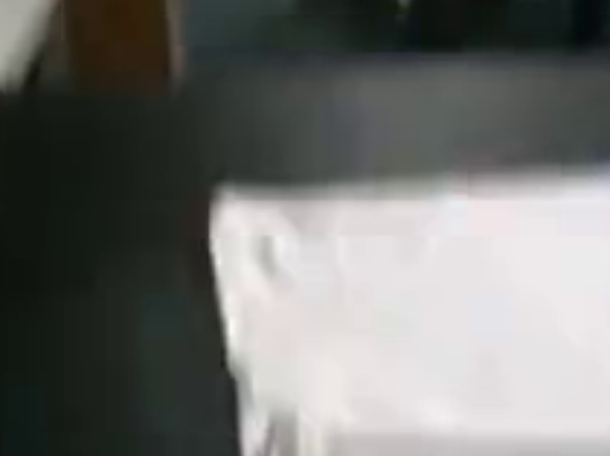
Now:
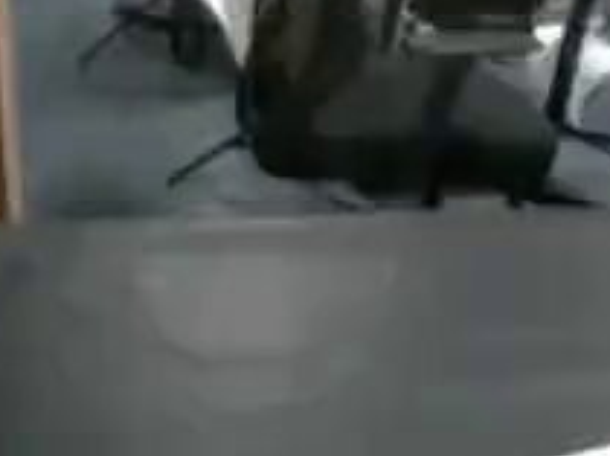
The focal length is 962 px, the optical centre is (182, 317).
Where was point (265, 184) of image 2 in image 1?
hidden
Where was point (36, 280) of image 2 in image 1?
[174, 109]
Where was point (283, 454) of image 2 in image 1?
[329, 192]
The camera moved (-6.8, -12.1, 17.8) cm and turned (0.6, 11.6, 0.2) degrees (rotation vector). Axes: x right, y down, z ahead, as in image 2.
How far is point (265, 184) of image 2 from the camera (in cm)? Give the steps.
Match in image 1: hidden, so can't triangulate
Depth ≈ 260.8 cm
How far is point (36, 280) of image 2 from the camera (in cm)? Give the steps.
Match in image 1: (174, 109)
Lens distortion: small
With the camera's turn undone = (174, 109) rotated by (-0.6, -11.6, -0.2) degrees = (-24, 115)
Shift in y = 115 − 280 = -165 px
Pixels from centre = 115 − 317 = -202 px
Depth = (focal length × move down − pixels from centre × move ahead) ÷ shift = (962 × (-12.1) − (-202) × 17.8) ÷ (-165) = (-11640.2 − (-3595.6)) ÷ (-165) = -8044.6 ÷ (-165) = 48.8 cm
